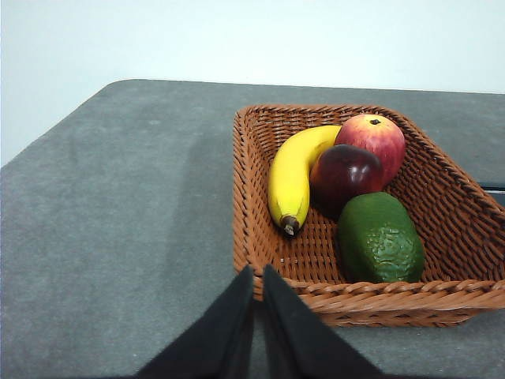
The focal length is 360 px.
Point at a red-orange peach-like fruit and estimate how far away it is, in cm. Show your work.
Position in the image: (372, 135)
Edges: (350, 119), (398, 168)
Span in pixels = √((398 − 350)² + (168 − 119)²) = 69 px
Actual span ≈ 6.7 cm
Distance = focal length × actual span ÷ span in pixels = 360 × 6.7 ÷ 69 = 35.0 cm
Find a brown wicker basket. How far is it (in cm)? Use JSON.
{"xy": [259, 236], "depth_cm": 24.6}
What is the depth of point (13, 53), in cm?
67.4
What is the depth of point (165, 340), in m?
0.231
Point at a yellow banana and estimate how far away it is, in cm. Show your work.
Position in the image: (293, 172)
Edges: (270, 164), (309, 179)
Span in pixels = √((309 − 270)² + (179 − 164)²) = 42 px
Actual span ≈ 4.0 cm
Distance = focal length × actual span ÷ span in pixels = 360 × 4.0 ÷ 42 = 34.3 cm
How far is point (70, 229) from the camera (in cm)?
31.9
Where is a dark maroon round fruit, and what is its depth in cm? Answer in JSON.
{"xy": [347, 174], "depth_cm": 29.7}
